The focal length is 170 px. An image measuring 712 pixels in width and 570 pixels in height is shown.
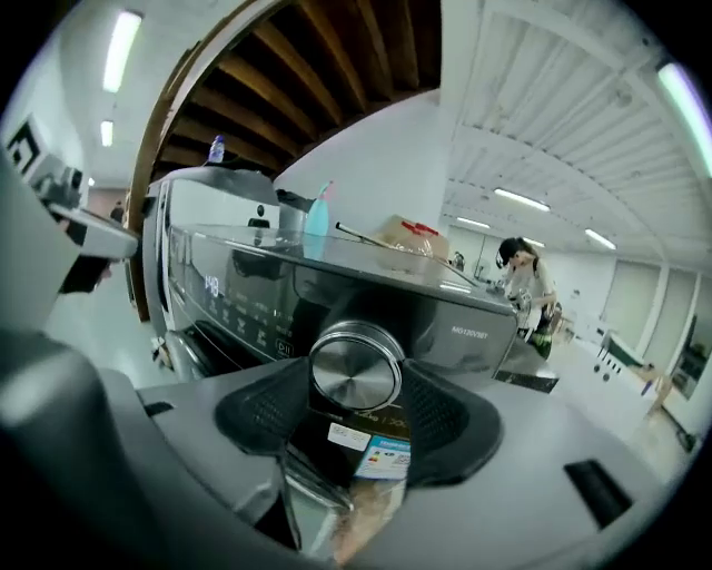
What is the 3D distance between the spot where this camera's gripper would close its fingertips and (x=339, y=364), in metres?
0.007

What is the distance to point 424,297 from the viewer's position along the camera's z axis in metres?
0.100

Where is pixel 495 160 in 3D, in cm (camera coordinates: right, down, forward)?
(222.2, -190.8, 189.6)

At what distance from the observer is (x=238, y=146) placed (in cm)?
110.8

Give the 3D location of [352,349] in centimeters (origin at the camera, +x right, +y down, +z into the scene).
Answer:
(-0.3, 4.1, 9.7)

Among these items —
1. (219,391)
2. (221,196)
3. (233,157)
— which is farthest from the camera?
(233,157)

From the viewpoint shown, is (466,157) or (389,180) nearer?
(389,180)

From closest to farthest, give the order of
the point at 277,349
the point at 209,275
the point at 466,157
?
the point at 277,349
the point at 209,275
the point at 466,157

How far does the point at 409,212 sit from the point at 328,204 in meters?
0.826

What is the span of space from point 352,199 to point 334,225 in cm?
31.3

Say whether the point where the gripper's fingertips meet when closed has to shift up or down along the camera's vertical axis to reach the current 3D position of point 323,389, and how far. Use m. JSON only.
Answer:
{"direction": "down", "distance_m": 0.034}

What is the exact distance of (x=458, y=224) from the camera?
17.710ft

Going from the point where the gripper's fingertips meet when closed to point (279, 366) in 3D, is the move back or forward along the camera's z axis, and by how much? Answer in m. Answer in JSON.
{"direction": "back", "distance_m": 0.032}

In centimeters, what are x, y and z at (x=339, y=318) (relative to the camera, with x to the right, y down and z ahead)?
(-1.1, 2.7, 11.4)

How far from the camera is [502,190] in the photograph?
7.275 ft

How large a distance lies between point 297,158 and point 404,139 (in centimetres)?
111.4

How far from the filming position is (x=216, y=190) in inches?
17.77

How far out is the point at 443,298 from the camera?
0.320ft

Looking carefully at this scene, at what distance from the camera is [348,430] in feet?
0.419

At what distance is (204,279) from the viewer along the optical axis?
0.160 meters

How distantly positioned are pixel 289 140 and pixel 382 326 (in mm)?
2033

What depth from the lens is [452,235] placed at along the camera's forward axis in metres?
5.603

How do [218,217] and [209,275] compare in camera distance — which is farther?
[218,217]

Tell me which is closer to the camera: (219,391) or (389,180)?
(219,391)

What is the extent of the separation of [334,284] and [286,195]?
4.226ft

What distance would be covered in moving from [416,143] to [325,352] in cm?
192.6

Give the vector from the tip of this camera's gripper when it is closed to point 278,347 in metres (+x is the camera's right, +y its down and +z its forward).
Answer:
(-0.060, 0.005, 0.025)
